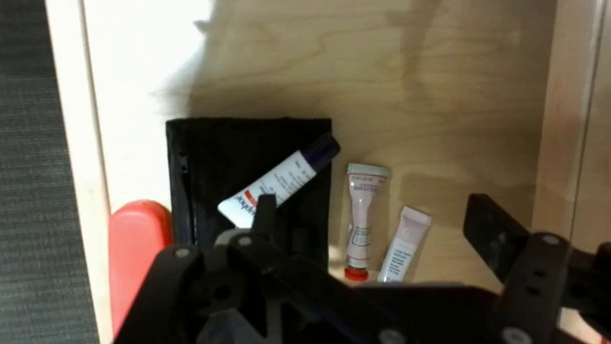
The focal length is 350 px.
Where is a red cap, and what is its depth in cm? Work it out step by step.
Position in the image: (357, 275)
Edge pixels: (344, 272), (368, 276)
Apparent span = sqrt((368 - 344)**2 + (276 - 272)**2) = 24 px
Actual span ~ 1.6 cm
Depth = focal length * actual span / apparent span = 350 * 1.6 / 24 = 23.3 cm
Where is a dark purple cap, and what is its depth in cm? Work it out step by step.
Position in the image: (323, 149)
Edge pixels: (308, 162), (336, 141)
Apparent span = sqrt((336 - 308)**2 + (162 - 141)**2) = 35 px
Actual span ~ 2.2 cm
Depth = focal length * actual span / apparent span = 350 * 2.2 / 35 = 22.0 cm
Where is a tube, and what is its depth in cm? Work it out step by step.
Position in the image: (283, 180)
Edge pixels: (229, 219), (338, 145)
Apparent span = sqrt((338 - 229)**2 + (219 - 145)**2) = 132 px
Actual span ~ 8.3 cm
Depth = focal length * actual span / apparent span = 350 * 8.3 / 132 = 22.0 cm
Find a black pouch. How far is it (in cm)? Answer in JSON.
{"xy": [226, 151], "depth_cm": 21.4}
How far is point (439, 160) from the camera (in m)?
0.24
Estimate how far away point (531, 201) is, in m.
0.26
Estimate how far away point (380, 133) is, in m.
0.24
